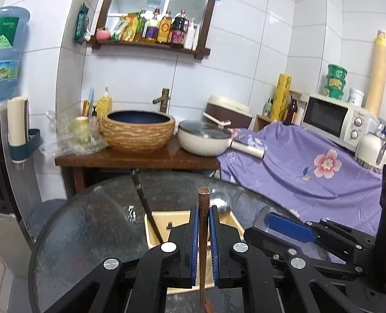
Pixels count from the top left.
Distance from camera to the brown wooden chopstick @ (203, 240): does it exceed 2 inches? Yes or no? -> yes
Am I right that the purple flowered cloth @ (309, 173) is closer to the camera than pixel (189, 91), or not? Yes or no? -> yes
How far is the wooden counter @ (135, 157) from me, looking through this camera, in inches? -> 31.4 inches
